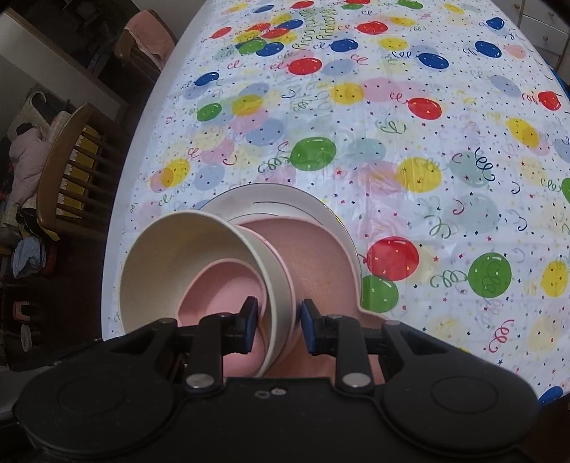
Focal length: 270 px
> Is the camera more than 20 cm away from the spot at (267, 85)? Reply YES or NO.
YES.
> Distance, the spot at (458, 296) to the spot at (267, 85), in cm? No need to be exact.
Roughly 36 cm.
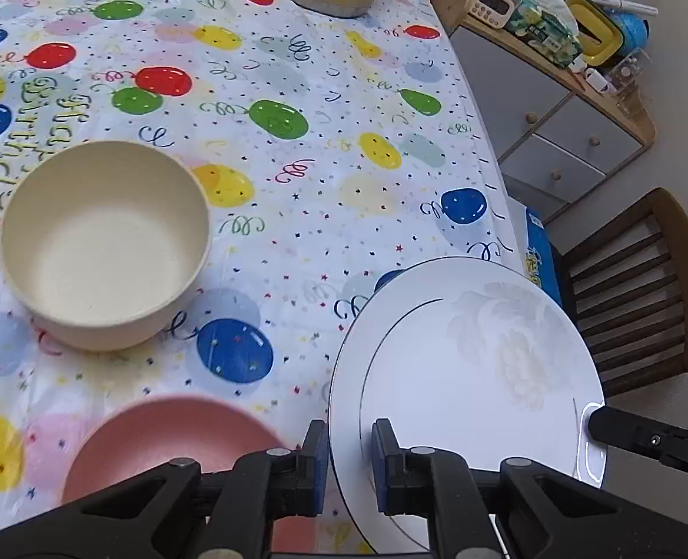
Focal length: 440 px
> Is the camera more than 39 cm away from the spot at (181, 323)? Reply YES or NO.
NO.
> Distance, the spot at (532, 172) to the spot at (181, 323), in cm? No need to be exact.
Roughly 92 cm.
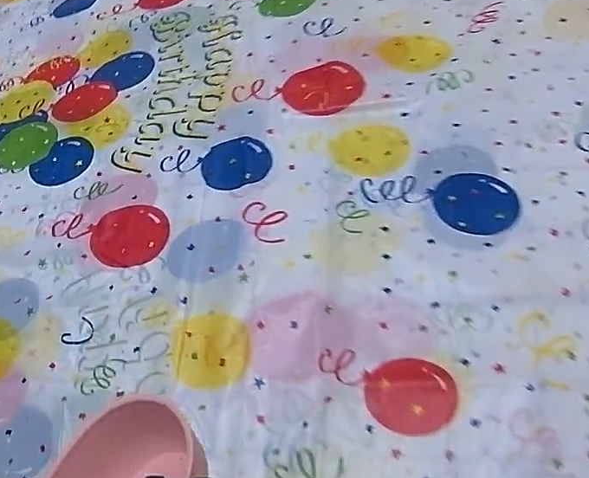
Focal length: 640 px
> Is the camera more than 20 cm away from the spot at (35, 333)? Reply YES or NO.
YES.
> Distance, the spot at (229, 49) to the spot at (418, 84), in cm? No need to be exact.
Roughly 13 cm.
